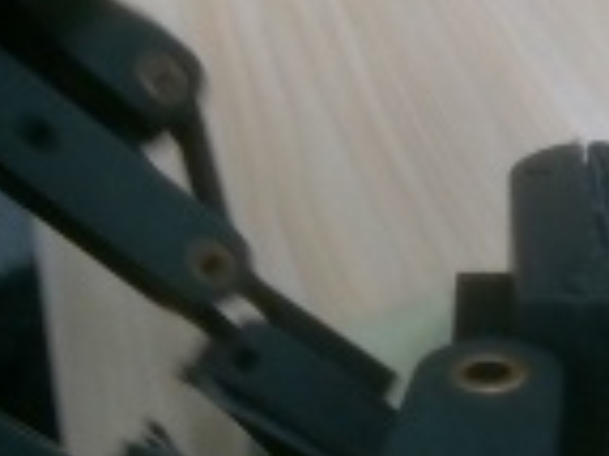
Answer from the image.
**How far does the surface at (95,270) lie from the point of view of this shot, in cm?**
20.2 cm

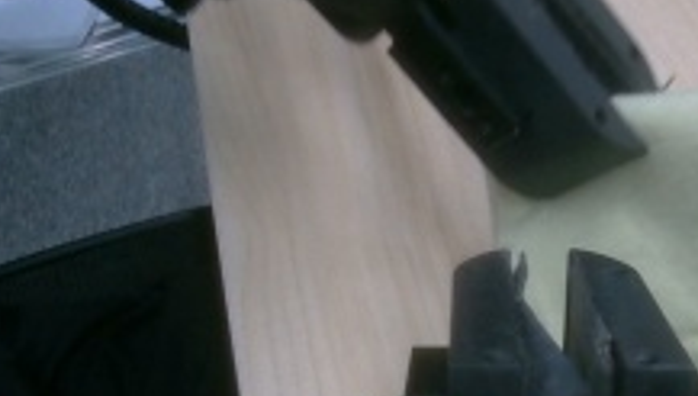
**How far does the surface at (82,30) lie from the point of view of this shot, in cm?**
130.7 cm

